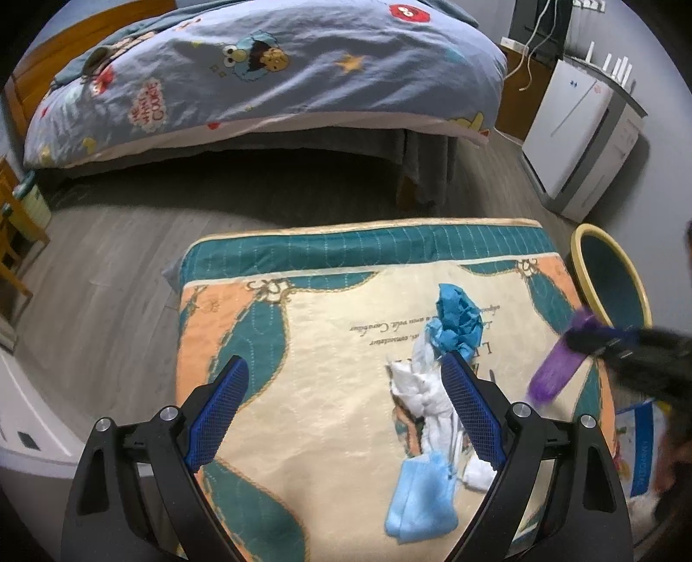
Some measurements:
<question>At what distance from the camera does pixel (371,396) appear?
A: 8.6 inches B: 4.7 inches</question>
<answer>A</answer>
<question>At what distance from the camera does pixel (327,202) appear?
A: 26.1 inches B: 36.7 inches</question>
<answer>A</answer>
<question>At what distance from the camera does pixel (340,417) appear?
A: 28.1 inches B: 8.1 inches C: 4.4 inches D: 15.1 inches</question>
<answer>B</answer>
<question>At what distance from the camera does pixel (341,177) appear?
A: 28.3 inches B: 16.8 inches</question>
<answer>A</answer>
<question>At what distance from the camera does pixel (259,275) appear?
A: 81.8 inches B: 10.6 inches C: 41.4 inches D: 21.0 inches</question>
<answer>B</answer>
